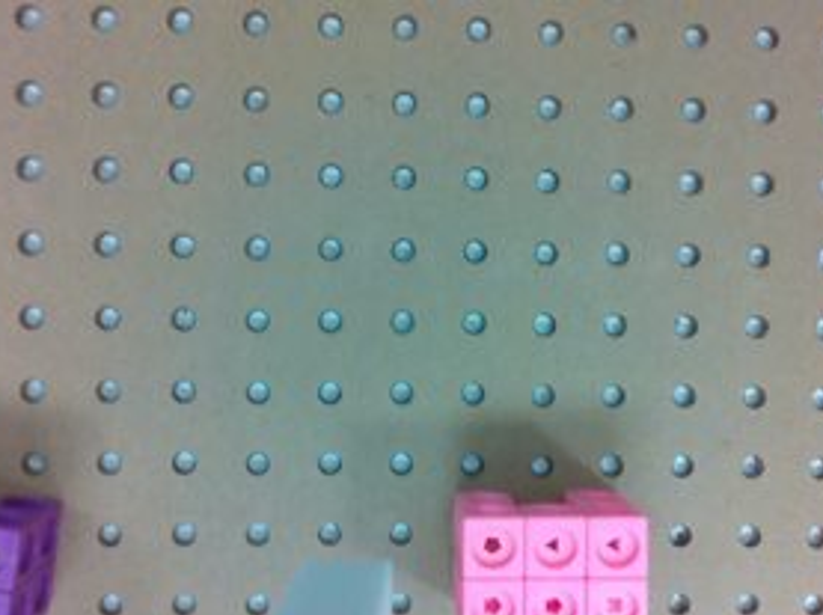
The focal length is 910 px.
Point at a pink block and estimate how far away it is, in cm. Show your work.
Position in the image: (557, 610)
Edge pixels: (527, 609), (583, 609)
Span in pixels = 583 - 527 = 56 px
Actual span ≈ 1.7 cm
Distance = focal length × actual span / span in pixels = 910 × 1.7 / 56 = 27.6 cm
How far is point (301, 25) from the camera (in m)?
0.297
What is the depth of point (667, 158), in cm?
30.5
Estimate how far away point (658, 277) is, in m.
0.306
